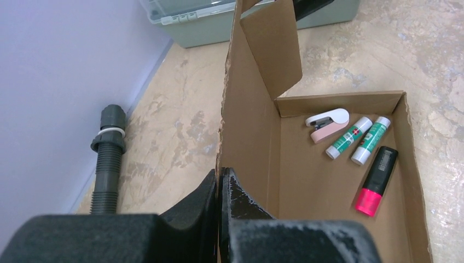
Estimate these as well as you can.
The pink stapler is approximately 3.5 cm in width.
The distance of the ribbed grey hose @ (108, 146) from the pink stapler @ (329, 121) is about 44.1 cm.
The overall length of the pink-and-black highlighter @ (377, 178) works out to 10.2 cm.
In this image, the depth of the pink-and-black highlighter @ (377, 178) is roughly 33.2 cm.
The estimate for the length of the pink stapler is 5.5 cm.
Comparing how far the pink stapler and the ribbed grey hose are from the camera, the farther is the ribbed grey hose.
